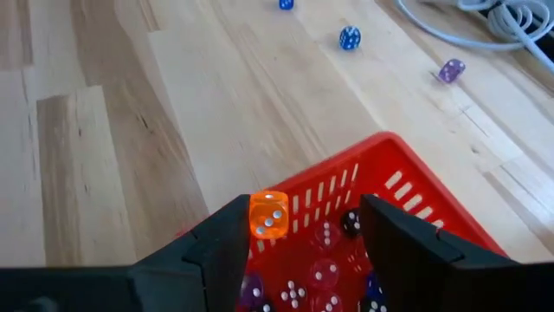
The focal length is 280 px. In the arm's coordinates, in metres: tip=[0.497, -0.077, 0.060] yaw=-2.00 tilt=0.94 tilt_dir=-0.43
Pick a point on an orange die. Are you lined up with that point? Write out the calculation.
Orange die: pixel (269, 215)
Where the gripper would land if it went straight down: (300, 244)
Offset right in the picture ≈ -0.015 m
Offset up in the picture ≈ -0.008 m (measured parallel to the ground, though from here the point appears above the landing spot)
Picture right, in the arm's axes = (cos(yaw), sin(yaw)) = (cos(-2.00), sin(-2.00)) = (-0.416, -0.909)
Picture up, in the arm's axes = (-sin(yaw), cos(yaw)) = (0.909, -0.416)
Move = offset right × picture right + offset up × picture up = -0.015 × (-0.416, -0.909) + (-0.008) × (0.909, -0.416) = (-0.001, 0.017) m
Goal = tip + move = (0.497, -0.077) + (-0.001, 0.017) = (0.496, -0.060) m
Distance to move = √((-0.001)² + 0.017²) = 0.017 m
Lined up (within 0.02 m)? 0.017 < 0.02, so yes
